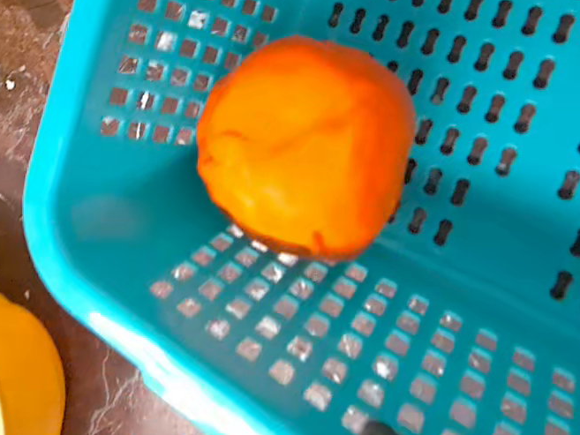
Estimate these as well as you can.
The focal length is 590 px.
Given the surface at column 353, row 15 and the surface at column 188, row 27, return the one closer to the camera.
=> Should be the surface at column 188, row 27.
Estimate the camera's range to the surface at column 328, row 412.
=> Estimated at 183 millimetres.
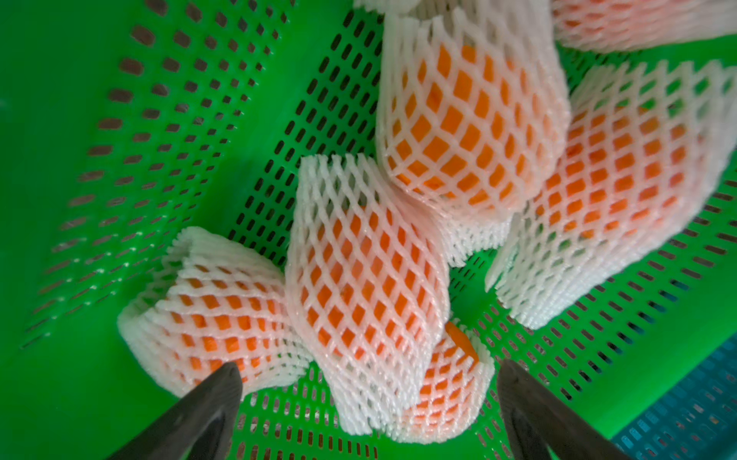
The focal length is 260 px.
Given the surface at column 460, row 401 and the surface at column 441, row 82, return the one closer to the camera.
=> Should be the surface at column 441, row 82.
Estimate the camera's range to the surface at column 488, row 415.
=> Estimated at 175 millimetres.
